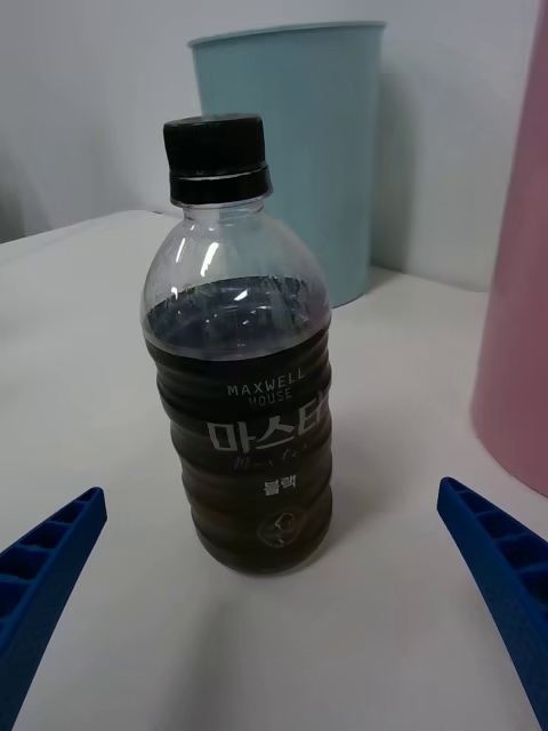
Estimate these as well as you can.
### Please tell me the depth of point (126,326) as seen from the camera. No need to be exact. Write numbers in words.
Four hundred thirty-six millimetres.

### distance from camera to the bottle near (247,378)? No need to be exact. Write numbers in words.
One hundred forty-two millimetres.

### Could you tell me how far apart the bottle near (247,378) and point (148,601) really are? No need to be exact. Write numbers in words.
One hundred twenty-five millimetres.

### distance camera point (477,283)
No need to be exact. Write numbers in words.
Four hundred forty-two millimetres.

